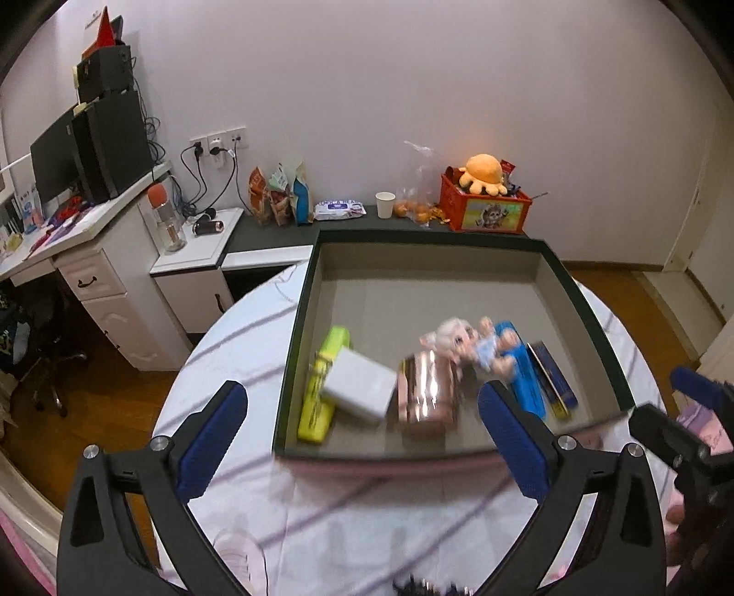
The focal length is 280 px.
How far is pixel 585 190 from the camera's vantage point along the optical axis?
3.543 feet

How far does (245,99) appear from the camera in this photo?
30.68 inches

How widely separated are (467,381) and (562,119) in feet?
4.458

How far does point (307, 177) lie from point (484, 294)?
944 mm

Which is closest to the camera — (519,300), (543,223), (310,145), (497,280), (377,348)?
(377,348)

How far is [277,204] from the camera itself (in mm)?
973

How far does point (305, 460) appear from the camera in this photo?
0.145 m

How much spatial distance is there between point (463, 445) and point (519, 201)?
1.014 meters

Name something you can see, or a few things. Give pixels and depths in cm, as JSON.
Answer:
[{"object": "red toy crate", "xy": [486, 206], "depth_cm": 92.8}, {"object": "low dark shelf", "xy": [275, 234], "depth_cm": 99.5}, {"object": "white charger block", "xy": [360, 390], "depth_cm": 19.7}, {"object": "yellow-green highlighter", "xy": [321, 390], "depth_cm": 19.5}, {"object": "paper cup", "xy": [386, 204], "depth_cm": 102.7}, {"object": "shallow dark-rimmed tray", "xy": [592, 317], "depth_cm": 20.9}]

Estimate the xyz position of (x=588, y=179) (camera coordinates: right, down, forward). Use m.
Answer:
(1.226, -0.654, 1.033)

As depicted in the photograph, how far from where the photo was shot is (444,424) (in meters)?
0.173

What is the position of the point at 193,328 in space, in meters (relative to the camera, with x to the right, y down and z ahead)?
(-0.712, 0.115, 1.055)

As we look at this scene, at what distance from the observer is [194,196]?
40.18 inches

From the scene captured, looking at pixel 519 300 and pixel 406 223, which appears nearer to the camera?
pixel 519 300

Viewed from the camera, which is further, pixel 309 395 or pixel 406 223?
pixel 406 223

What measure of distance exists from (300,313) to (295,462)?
0.114 meters

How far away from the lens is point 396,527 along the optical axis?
0.149 meters

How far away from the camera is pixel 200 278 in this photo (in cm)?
86.4
